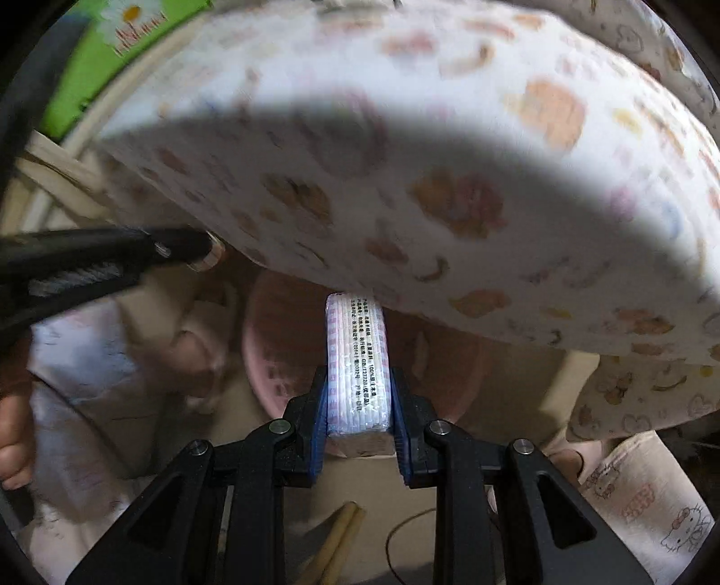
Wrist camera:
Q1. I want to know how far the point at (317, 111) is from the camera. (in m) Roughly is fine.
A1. About 0.07 m.

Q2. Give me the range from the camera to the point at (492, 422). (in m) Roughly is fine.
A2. About 0.40 m.

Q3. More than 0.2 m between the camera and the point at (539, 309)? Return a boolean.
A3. False

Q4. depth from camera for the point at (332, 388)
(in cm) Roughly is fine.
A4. About 11 cm.

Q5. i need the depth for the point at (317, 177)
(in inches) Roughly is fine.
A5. About 4 in.

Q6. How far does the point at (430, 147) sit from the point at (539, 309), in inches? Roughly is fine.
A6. About 4 in.

